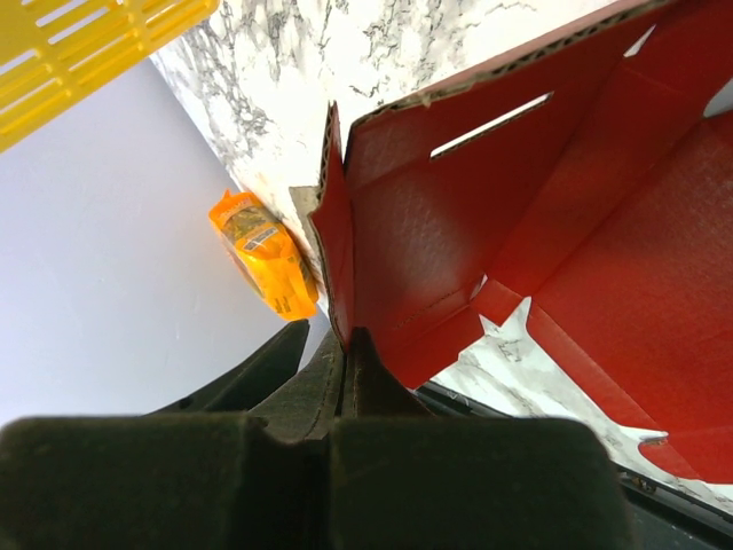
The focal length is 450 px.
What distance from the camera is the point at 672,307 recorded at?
0.14m

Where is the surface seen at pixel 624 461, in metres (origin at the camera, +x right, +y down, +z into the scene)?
(0.134, 0.097, 0.234)

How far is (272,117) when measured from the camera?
14.68 inches

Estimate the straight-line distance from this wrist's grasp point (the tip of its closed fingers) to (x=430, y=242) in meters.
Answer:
0.04

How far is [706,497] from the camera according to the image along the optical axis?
19.5 centimetres

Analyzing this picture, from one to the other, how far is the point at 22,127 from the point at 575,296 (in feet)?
1.01

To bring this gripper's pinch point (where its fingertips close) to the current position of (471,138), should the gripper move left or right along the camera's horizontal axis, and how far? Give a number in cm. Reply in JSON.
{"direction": "right", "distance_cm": 3.0}

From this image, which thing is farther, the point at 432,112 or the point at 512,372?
the point at 512,372

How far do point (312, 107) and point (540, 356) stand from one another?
20.9 centimetres

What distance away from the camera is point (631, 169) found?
0.414 feet

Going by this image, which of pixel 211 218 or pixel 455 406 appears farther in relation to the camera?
pixel 211 218

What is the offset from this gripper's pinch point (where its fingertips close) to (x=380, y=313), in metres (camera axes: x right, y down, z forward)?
(0.010, -0.006, 0.018)

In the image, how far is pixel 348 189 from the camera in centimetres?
9.8

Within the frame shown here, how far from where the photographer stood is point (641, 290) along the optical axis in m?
0.15

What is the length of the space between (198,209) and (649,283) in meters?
0.70

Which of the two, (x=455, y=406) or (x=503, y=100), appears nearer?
(x=503, y=100)

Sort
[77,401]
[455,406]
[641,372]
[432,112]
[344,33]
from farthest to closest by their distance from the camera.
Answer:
[77,401], [455,406], [344,33], [641,372], [432,112]

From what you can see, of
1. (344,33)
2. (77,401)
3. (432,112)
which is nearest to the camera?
(432,112)

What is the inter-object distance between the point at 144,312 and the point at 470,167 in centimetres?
70.0

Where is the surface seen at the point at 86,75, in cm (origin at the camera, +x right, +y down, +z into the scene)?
(-16.3, -11.6, 25.5)

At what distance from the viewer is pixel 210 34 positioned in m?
0.38

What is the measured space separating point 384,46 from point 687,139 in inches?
5.04

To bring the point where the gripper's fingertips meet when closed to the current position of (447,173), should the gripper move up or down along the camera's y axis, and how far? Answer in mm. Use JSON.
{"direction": "up", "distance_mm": 46}

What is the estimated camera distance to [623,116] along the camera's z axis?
0.12 metres

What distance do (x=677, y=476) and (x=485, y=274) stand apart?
0.12 m

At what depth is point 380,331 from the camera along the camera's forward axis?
0.18m

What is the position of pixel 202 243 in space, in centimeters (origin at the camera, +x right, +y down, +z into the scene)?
(-27.2, -5.5, 73.0)
